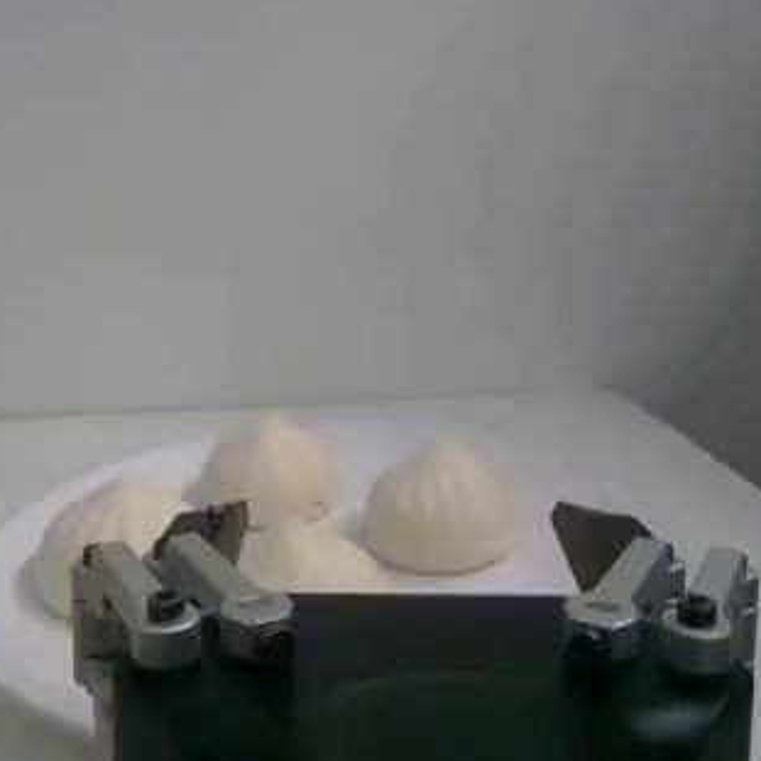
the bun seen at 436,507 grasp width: 7.2 cm
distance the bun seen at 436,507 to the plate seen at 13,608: 18.9 cm
